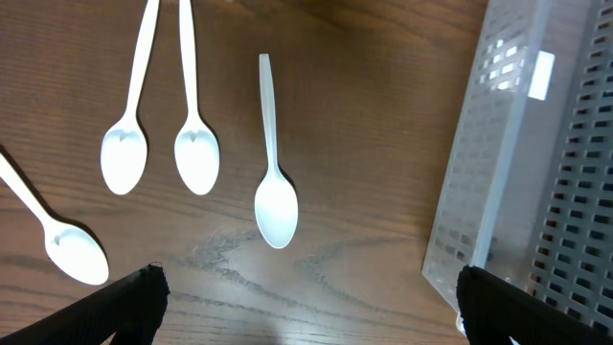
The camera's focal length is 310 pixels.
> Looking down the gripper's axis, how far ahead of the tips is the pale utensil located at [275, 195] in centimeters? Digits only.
17.1
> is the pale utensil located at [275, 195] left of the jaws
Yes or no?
Yes.
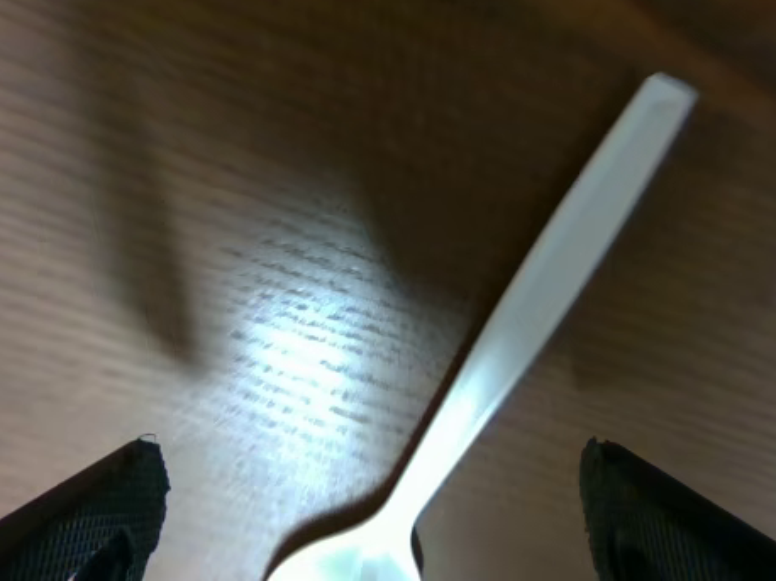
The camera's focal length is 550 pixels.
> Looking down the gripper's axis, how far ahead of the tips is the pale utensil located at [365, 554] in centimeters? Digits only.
1.6
